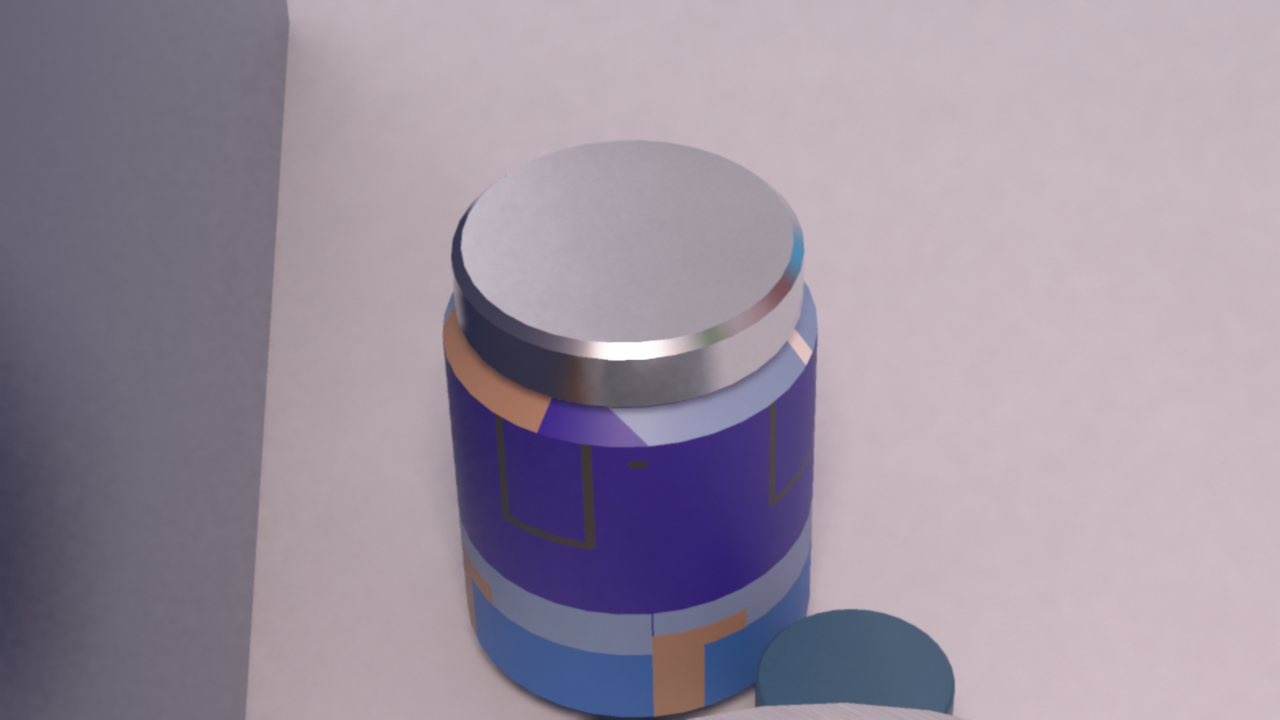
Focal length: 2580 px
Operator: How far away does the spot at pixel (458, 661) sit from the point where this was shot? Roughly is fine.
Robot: Looks like 53cm.
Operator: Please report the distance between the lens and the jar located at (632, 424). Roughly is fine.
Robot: The depth is 46cm.
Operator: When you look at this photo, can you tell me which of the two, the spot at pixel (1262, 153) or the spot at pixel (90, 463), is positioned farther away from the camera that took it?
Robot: The spot at pixel (1262, 153) is further.
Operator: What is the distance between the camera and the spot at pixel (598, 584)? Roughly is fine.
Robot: Roughly 48cm.
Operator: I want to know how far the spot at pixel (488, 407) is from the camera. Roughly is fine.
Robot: Around 47cm.
